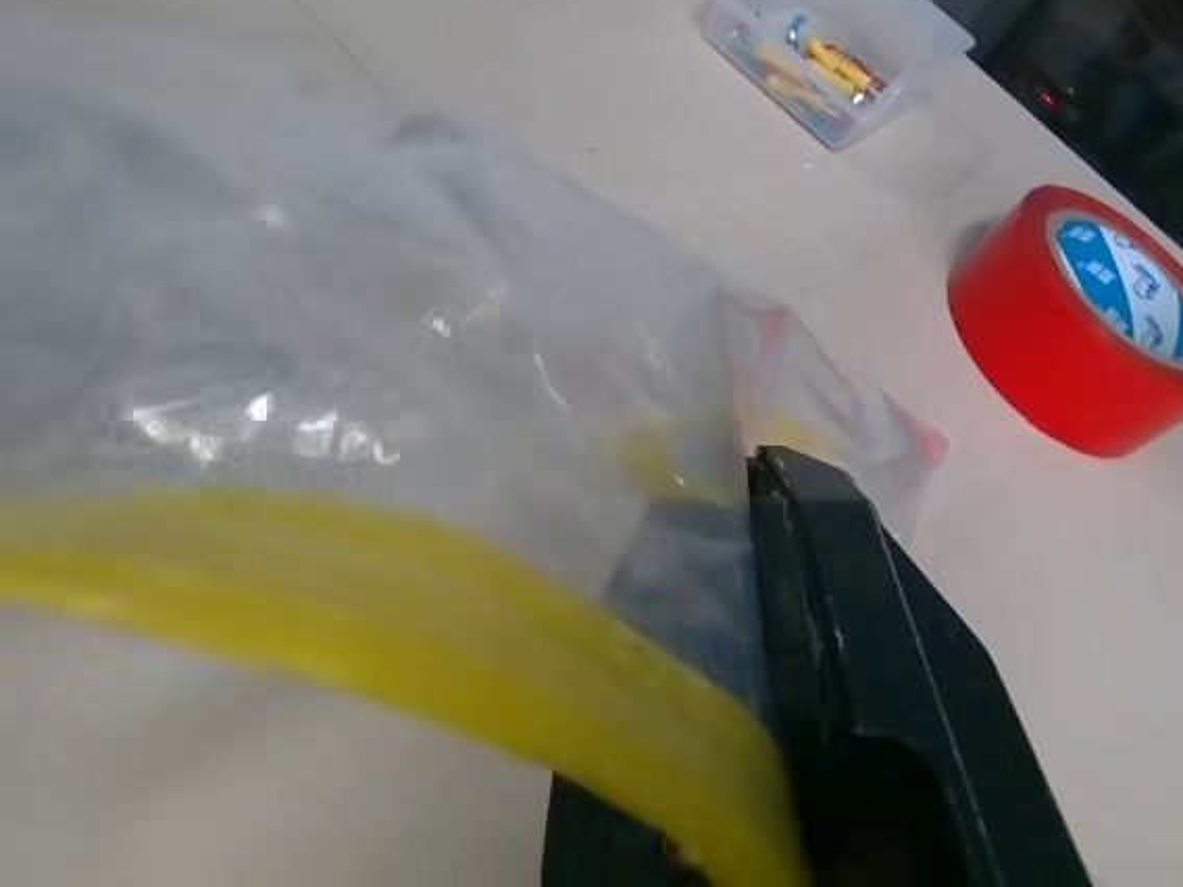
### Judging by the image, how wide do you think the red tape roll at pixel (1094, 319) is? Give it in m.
0.103

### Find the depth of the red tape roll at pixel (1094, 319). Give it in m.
0.294

